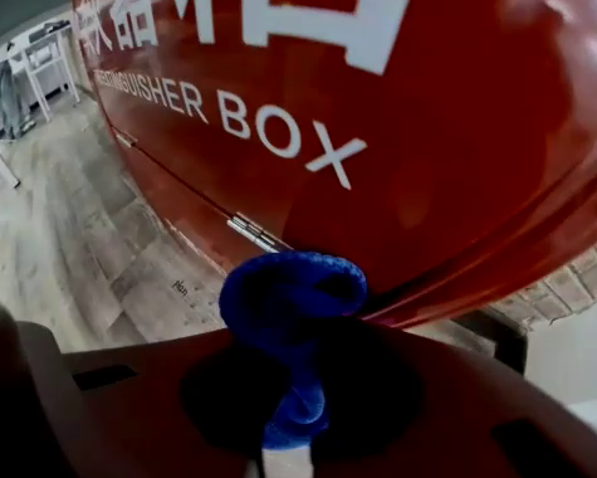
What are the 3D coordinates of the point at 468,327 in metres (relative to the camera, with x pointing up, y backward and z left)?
(-0.234, -0.367, -0.422)

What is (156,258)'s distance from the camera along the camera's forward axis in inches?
15.48

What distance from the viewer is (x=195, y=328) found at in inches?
13.20

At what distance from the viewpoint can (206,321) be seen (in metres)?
0.346

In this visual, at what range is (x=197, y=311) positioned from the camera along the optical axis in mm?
352

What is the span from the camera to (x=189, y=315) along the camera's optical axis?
0.346 m

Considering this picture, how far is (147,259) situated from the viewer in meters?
0.388

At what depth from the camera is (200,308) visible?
1.168ft

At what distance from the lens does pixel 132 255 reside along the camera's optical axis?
1.267ft

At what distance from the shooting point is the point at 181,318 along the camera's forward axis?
0.340 meters

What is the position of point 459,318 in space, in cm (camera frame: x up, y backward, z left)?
(-20.2, -36.6, -38.4)
